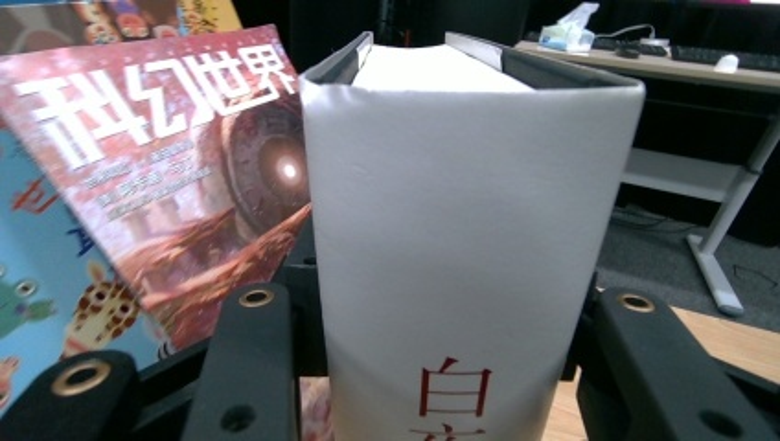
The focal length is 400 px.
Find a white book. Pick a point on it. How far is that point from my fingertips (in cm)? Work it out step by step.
Where the fingertips would meet: at (420, 250), depth: about 11.2 cm
White book: at (460, 258), depth: about 5.8 cm
Ahead = object depth - fingertip depth = 5.8 - 11.2 = -5.4 cm
Right of the fingertips: about 0.2 cm
Down from the fingertips: about -0.3 cm
Distance = sqrt(ahead^2 + right^2 + down^2) = sqrt((-5.4)^2 + 0.2^2 + (-0.3)^2) = 5.4 cm
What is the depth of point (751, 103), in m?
1.399
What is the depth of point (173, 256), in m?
0.207
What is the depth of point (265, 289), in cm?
7.8
